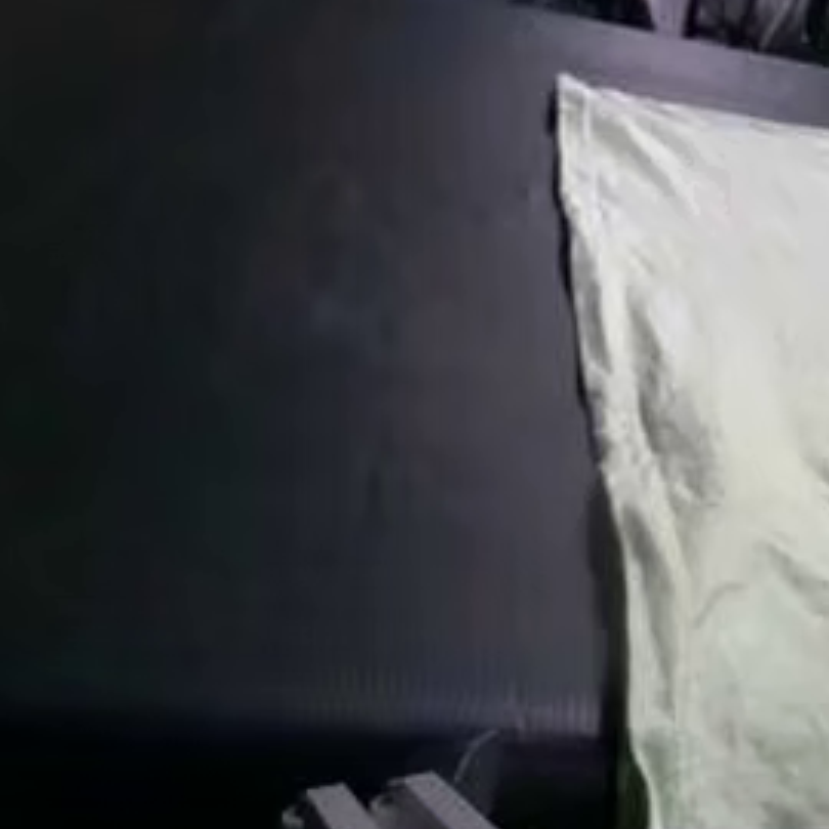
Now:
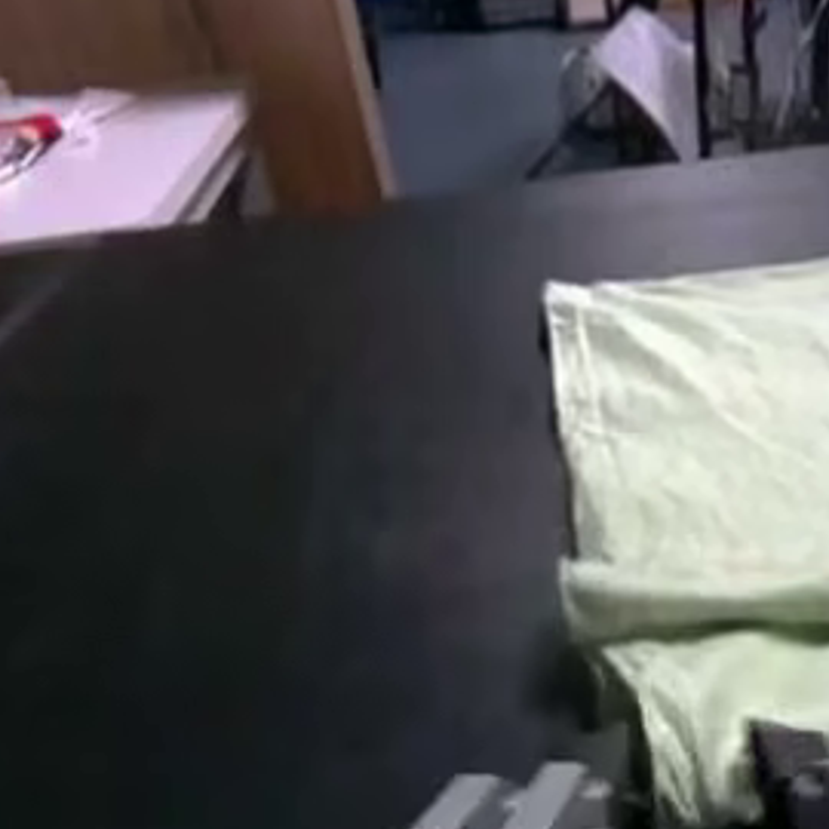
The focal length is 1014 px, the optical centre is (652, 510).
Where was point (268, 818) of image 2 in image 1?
[180, 513]
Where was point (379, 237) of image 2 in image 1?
[363, 13]
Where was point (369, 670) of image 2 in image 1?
[296, 411]
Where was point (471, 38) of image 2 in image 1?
out of view
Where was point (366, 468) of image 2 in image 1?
[319, 230]
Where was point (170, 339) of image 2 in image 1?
[128, 47]
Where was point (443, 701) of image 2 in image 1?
[363, 455]
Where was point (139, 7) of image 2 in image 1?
out of view
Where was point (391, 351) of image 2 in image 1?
[359, 128]
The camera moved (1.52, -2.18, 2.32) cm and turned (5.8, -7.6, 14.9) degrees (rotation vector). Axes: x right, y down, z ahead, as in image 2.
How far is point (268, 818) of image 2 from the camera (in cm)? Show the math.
Match in image 1: (180, 513)
Lens distortion: small
Without the rotation = (180, 513) rotated by (-5.8, 7.6, -14.9) degrees = (358, 712)
Shift in y = 712 - 818 = -106 px
Pixels from centre = 712 - 510 = 202 px
Depth = (focal length * move down - pixels from centre * move ahead) / shift = (1014 * (-2.18) - 202 * 2.32) / (-106) = (-2210.52 - 468.64) / (-106) = -2679.16 / (-106) = 25.3 cm
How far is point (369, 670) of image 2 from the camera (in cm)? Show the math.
Match in image 1: (296, 411)
Lens distortion: small
Without the rotation = (296, 411) rotated by (-5.8, 7.6, -14.9) degrees = (440, 589)
Shift in y = 589 - 670 = -81 px
Pixels from centre = 589 - 510 = 79 px
Depth = (focal length * move down - pixels from centre * move ahead) / shift = (1014 * (-2.18) - 79 * 2.32) / (-81) = (-2210.52 - 183.28) / (-81) = -2393.8 / (-81) = 29.6 cm
